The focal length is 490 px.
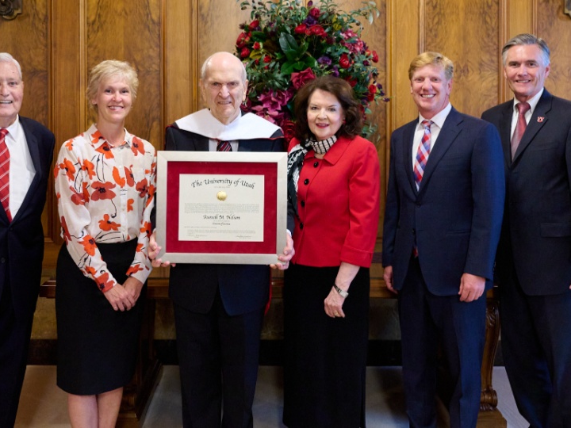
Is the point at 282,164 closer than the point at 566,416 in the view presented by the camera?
Yes

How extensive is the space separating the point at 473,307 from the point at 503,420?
76cm

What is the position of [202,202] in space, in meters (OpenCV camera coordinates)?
(-0.29, -0.04, 1.67)

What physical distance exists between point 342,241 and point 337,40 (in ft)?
3.66

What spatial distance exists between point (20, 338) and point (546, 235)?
2.22m

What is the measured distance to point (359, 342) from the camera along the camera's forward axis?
6.36 feet

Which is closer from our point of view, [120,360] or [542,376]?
[120,360]

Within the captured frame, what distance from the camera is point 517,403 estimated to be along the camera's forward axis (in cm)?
227

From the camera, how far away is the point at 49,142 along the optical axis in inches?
81.9

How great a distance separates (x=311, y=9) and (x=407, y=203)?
3.56ft

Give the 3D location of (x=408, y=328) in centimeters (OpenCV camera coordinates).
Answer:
(52, 48, 209)

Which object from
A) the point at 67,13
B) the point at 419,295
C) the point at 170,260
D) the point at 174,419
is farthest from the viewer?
the point at 67,13

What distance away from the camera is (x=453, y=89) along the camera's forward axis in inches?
125

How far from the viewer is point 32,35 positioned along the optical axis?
9.70 ft

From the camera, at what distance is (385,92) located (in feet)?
10.3

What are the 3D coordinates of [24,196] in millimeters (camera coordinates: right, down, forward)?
(-1044, -68, 1893)

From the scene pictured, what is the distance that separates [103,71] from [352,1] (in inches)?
72.9

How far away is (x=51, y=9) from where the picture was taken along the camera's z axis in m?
2.93

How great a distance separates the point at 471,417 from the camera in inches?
79.2

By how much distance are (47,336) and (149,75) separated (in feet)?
5.89

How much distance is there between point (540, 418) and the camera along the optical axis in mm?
2232

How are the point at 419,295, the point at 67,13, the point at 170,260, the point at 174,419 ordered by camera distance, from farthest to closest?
the point at 67,13 > the point at 174,419 > the point at 419,295 > the point at 170,260

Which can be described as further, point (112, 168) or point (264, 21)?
point (264, 21)
